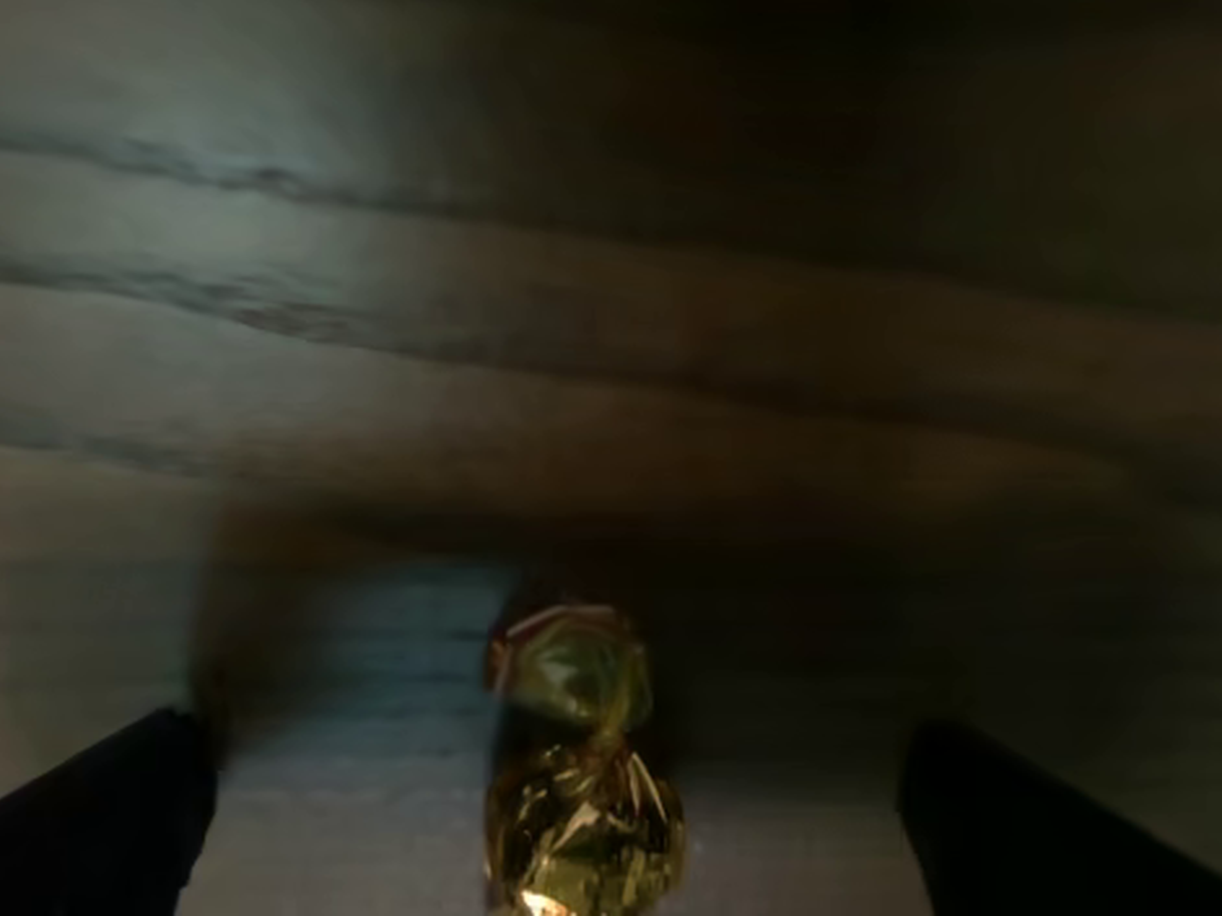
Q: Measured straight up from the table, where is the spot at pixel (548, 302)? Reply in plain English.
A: Its height is 0.0 cm.
